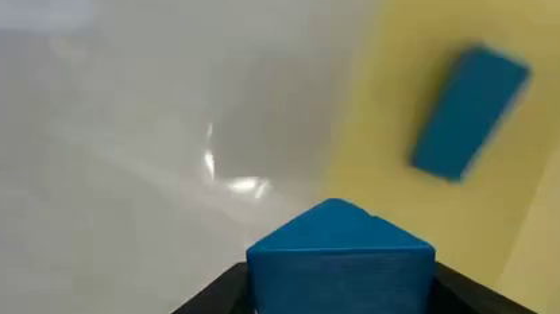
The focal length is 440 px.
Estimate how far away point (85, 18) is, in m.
0.210
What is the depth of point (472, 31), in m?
0.212
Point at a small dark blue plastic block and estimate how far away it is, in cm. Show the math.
Pixel: (340, 267)
Endpoints: (250, 268), (433, 268)
Size in the image = 433 - 250 = 183 px
Physical size ~ 4.1 cm
Depth = focal length * physical size / size in the image = 440 * 4.1 / 183 = 9.9 cm
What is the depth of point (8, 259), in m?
0.240
